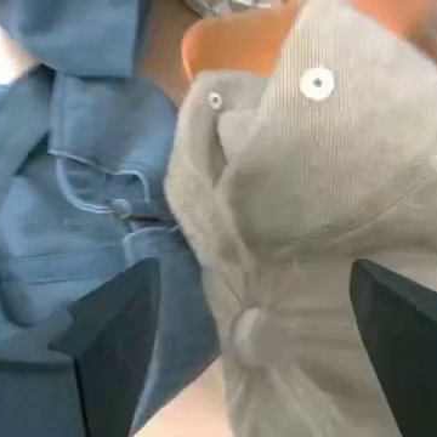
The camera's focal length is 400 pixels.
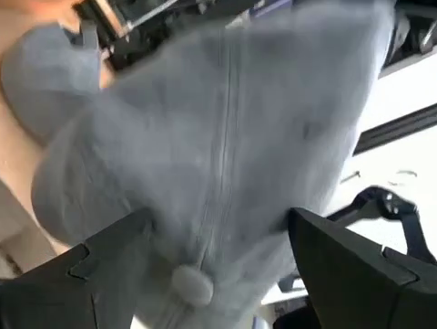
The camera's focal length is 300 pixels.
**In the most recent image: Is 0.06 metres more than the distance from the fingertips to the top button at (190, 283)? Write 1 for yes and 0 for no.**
1

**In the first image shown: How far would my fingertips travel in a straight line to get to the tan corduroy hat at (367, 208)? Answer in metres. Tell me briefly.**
Around 0.036 metres to the tan corduroy hat at (367, 208).

